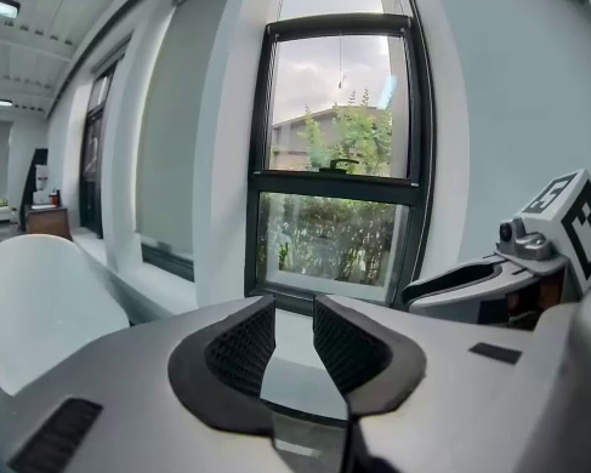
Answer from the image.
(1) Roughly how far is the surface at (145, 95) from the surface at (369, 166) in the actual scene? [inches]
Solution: 59.3 inches.
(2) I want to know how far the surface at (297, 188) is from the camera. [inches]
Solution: 30.7 inches.
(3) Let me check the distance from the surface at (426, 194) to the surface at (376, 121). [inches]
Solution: 15.0 inches.
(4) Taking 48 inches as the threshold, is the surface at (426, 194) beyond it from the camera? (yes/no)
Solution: No.
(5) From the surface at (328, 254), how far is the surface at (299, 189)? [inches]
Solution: 14.6 inches.
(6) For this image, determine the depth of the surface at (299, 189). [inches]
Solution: 30.7 inches.
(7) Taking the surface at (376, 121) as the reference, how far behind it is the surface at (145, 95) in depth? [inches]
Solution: 5.8 inches.
